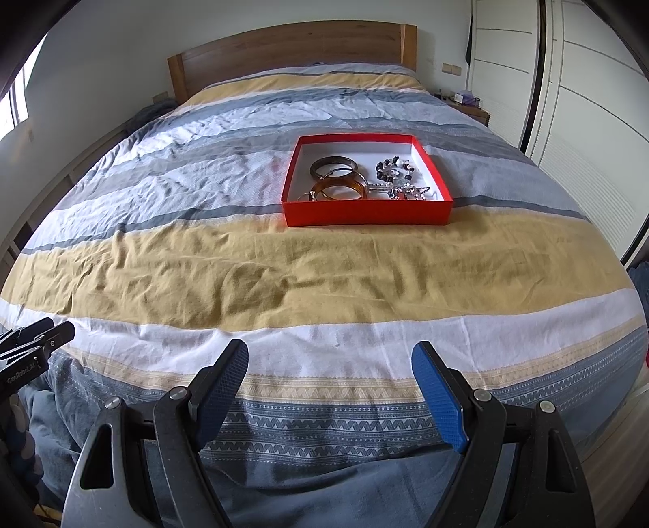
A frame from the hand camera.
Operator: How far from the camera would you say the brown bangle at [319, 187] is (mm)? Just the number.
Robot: 320
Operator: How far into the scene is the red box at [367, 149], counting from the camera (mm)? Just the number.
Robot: 400
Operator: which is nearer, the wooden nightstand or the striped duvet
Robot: striped duvet
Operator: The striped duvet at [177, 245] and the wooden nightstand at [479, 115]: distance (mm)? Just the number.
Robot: 1929
